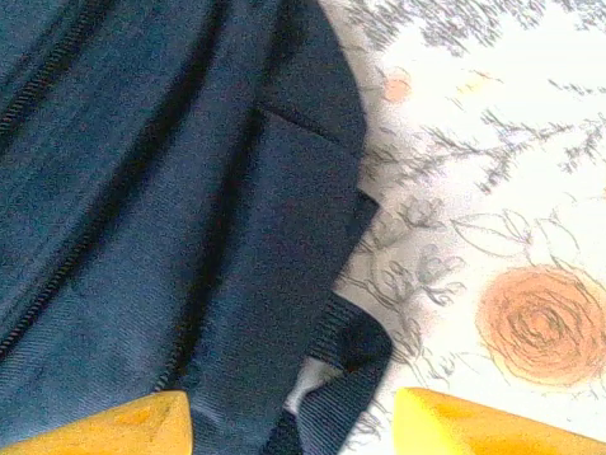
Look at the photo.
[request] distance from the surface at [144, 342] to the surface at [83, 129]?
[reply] Somewhere around 66 mm.
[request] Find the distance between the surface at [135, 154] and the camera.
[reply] The depth is 145 mm.
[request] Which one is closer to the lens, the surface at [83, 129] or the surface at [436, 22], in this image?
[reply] Going with the surface at [83, 129].
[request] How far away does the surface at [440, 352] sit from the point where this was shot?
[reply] Close to 171 mm.
